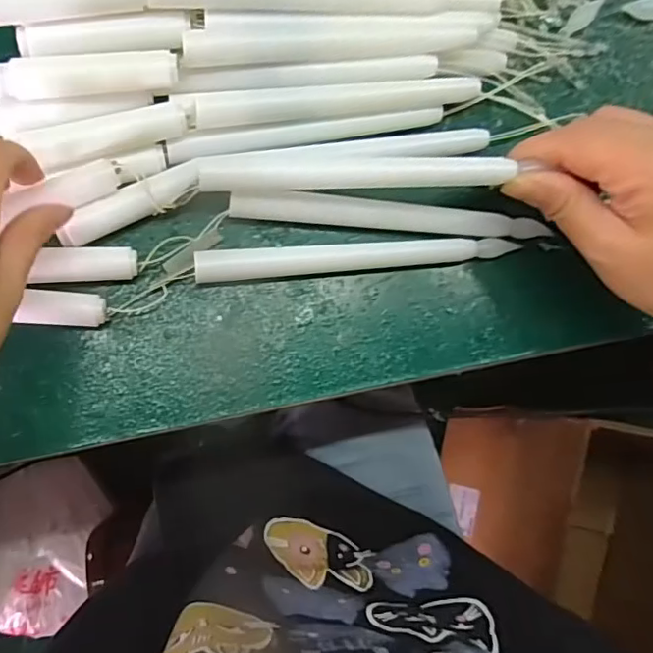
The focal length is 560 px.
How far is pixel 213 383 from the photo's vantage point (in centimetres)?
29.9

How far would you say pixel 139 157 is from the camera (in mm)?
290

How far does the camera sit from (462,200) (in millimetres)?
334

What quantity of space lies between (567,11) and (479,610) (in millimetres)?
359

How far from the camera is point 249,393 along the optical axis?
0.301 metres

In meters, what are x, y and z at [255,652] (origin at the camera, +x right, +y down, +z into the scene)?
(-0.037, 0.167, 0.273)

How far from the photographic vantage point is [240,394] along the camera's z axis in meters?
0.301

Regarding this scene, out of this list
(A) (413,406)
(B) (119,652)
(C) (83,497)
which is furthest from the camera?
(C) (83,497)

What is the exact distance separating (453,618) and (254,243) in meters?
0.274

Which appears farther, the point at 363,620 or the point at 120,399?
the point at 363,620

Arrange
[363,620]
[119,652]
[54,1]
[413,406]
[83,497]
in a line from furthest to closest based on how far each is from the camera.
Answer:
[83,497] > [413,406] > [363,620] > [119,652] > [54,1]

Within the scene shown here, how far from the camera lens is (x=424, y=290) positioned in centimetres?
33.0

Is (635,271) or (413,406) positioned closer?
(635,271)

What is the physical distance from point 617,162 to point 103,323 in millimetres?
249

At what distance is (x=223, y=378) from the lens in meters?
0.301

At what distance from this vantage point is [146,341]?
0.295m

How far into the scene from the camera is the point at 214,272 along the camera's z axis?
0.967ft

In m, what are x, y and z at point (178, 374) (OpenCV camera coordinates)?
(-0.083, 0.027, 0.296)

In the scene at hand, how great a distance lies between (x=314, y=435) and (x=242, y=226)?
0.817 feet

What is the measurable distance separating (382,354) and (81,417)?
0.553 feet

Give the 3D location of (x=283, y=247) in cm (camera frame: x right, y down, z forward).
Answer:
(-2.7, -4.2, 31.3)

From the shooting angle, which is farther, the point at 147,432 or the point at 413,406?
the point at 413,406
